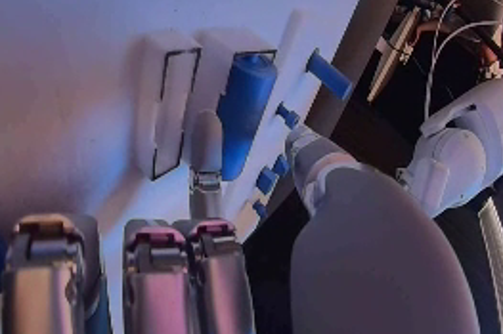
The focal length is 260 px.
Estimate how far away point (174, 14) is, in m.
0.090
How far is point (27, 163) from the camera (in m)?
0.069
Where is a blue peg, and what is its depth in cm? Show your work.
Position in the image: (245, 111)
Edges: (219, 105), (261, 119)
Size in pixels = sqrt((261 - 219)**2 + (119 - 105)**2) = 44 px
True size ~ 2.2 cm
Distance from the camera = focal length * true size / size in pixels = 260 * 2.2 / 44 = 13.0 cm
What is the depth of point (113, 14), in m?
0.070
